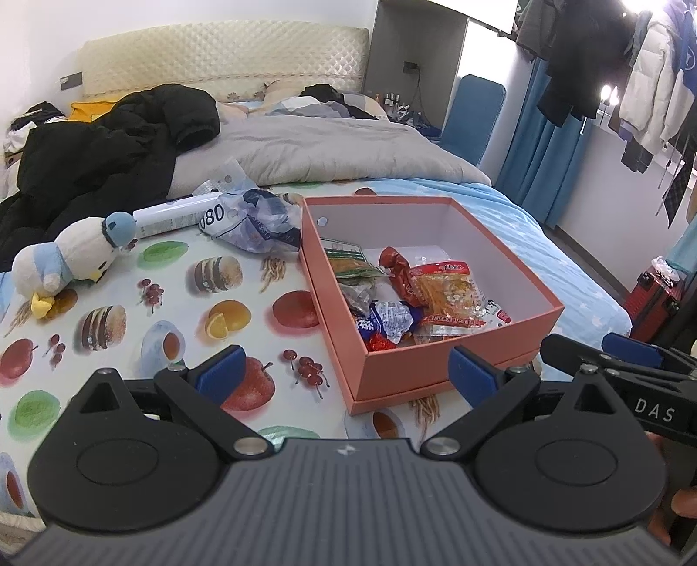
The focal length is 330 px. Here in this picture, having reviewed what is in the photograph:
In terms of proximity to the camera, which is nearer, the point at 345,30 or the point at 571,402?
the point at 571,402

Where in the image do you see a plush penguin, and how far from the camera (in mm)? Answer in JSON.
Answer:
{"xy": [70, 261], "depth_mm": 389}

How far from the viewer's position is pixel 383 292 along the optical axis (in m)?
0.542

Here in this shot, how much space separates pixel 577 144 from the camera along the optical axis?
5.421 feet

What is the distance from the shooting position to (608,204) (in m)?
1.630

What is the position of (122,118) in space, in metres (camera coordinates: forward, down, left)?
(0.646, -0.421, 0.612)

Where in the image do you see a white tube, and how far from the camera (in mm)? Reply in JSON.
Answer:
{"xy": [174, 216], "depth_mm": 573}

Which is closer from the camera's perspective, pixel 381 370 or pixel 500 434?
pixel 500 434

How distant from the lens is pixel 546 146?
186.9cm

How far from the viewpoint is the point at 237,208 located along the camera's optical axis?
1.810 ft

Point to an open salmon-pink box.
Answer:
(440, 375)

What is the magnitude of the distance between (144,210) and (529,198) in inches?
93.26

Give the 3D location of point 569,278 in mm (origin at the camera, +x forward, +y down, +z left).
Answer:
(674, 11, -545)

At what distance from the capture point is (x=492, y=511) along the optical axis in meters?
0.040

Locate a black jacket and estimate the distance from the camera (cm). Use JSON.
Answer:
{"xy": [100, 148], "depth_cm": 53.9}

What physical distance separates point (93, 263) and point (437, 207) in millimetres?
646

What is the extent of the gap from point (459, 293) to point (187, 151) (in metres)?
0.714

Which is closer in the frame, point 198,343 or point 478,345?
point 478,345

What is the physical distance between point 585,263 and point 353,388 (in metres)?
2.250

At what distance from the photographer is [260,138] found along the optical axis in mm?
851

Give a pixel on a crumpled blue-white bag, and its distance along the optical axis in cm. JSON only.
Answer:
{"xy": [257, 222], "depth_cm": 54.7}

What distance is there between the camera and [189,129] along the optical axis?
686 mm

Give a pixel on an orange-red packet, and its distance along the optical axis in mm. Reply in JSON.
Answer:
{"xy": [449, 292], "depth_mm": 467}
